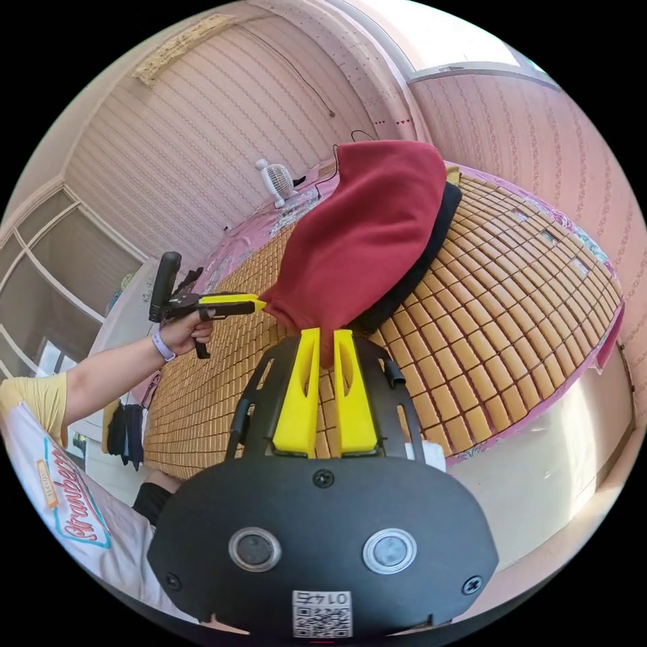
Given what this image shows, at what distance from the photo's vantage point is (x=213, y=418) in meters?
0.338

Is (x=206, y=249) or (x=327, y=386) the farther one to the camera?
(x=206, y=249)

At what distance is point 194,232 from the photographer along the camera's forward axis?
1.367m

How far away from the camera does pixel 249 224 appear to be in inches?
41.83

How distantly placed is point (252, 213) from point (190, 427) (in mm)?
1524

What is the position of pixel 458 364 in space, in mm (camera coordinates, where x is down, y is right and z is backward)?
(36, 136, -164)

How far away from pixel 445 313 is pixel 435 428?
5.09 inches

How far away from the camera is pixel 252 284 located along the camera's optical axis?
0.533 meters

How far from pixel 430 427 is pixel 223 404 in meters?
0.369

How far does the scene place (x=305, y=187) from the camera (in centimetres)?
85.3

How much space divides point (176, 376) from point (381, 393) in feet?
2.604

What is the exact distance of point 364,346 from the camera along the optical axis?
10.0 centimetres

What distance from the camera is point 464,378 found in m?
0.154

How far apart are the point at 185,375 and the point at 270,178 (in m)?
0.947

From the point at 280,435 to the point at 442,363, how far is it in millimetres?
180

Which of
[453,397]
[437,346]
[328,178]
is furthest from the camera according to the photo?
[328,178]

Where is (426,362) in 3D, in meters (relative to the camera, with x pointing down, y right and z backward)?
(0.035, 0.109, -0.185)

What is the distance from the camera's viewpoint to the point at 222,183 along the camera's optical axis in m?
1.124

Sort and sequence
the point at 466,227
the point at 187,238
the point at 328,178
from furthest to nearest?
the point at 187,238 > the point at 328,178 > the point at 466,227

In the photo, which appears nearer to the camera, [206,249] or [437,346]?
[437,346]

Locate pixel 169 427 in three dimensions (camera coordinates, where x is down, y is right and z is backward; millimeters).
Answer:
(322, -519, -444)

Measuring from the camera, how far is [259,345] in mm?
360

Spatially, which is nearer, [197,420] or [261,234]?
[197,420]
